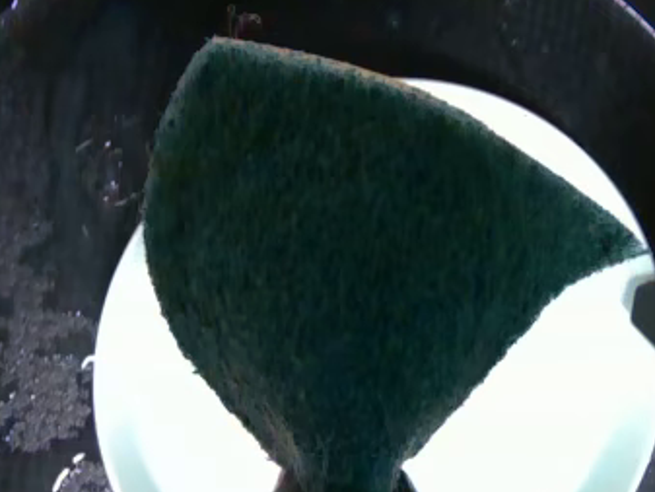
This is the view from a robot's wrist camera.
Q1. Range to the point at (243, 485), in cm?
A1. Around 20.7 cm

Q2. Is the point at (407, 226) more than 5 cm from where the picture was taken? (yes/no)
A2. Yes

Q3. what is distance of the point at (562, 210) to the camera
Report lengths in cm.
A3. Around 8.4 cm

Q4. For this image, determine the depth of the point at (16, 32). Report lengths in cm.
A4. Around 19.1 cm

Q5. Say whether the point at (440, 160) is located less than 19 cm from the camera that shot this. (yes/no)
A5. Yes

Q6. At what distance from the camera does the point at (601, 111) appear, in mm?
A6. Around 224 mm

